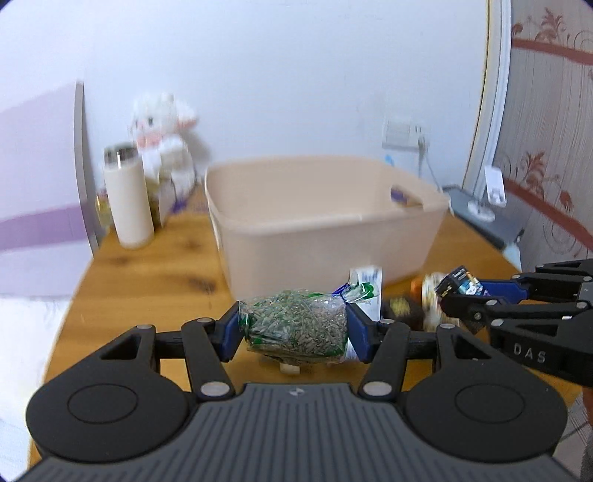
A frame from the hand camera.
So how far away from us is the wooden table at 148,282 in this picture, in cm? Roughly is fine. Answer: It's roughly 33 cm from the lens.
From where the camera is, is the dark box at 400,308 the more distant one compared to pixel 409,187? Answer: no
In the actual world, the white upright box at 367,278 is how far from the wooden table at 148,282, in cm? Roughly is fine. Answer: Roughly 28 cm in a straight line.
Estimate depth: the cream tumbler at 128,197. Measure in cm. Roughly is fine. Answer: It's 35 cm away.
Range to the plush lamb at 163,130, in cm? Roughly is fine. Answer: Close to 48 cm.
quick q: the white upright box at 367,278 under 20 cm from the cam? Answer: no
